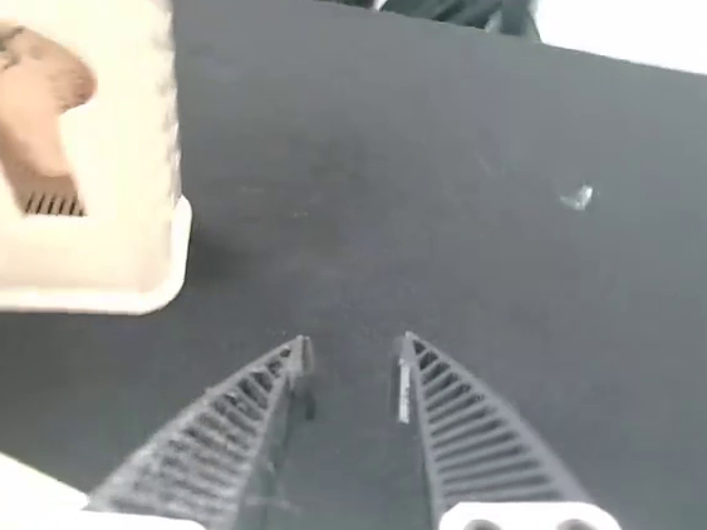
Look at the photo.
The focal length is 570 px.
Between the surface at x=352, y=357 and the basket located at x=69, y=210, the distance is 12 centimeters.
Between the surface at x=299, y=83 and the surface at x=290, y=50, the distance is 3 centimeters.
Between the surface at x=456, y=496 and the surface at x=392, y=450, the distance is 14 centimeters.
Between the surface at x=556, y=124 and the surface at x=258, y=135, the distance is 17 centimeters.
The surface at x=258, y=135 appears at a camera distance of 30 centimeters.
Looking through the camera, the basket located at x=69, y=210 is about 20 centimeters away.
